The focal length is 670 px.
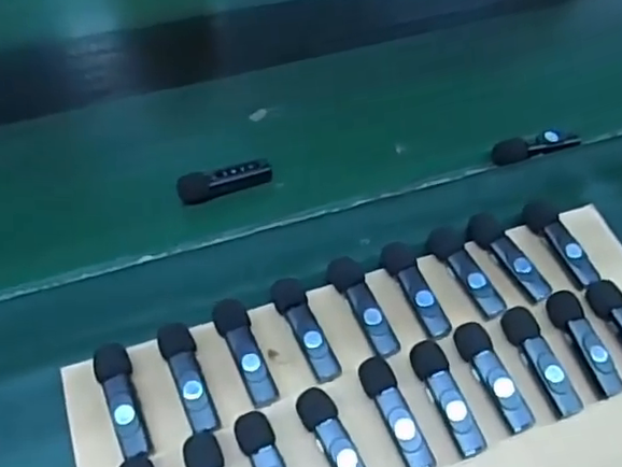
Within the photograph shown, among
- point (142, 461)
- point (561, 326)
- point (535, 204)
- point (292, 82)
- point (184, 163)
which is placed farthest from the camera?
point (292, 82)

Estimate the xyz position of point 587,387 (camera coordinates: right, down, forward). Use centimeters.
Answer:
(15.8, 8.8, 38.0)

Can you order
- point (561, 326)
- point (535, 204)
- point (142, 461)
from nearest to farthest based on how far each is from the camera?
point (142, 461)
point (561, 326)
point (535, 204)

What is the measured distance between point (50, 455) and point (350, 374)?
0.539 ft

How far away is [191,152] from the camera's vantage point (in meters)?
0.487

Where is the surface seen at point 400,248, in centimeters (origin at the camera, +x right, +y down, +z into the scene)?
(5.6, 0.9, 41.6)

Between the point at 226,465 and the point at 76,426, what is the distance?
0.278 ft

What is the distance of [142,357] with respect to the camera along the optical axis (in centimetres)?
37.0

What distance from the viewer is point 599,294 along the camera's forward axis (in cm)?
40.1

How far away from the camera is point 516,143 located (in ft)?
1.540

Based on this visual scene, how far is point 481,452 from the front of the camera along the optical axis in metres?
0.355

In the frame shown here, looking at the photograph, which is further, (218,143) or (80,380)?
(218,143)

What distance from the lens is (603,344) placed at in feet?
1.265

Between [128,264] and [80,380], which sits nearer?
[80,380]

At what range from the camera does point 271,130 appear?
0.524 m

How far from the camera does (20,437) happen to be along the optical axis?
13.99 inches

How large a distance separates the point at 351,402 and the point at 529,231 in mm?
167

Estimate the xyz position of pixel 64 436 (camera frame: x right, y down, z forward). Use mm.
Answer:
(-132, 108, 356)

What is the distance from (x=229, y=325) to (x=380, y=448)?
106 millimetres

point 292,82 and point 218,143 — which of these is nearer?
point 218,143

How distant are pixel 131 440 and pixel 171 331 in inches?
2.47

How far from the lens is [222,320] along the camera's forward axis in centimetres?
38.1

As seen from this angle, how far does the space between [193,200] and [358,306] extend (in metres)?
0.140
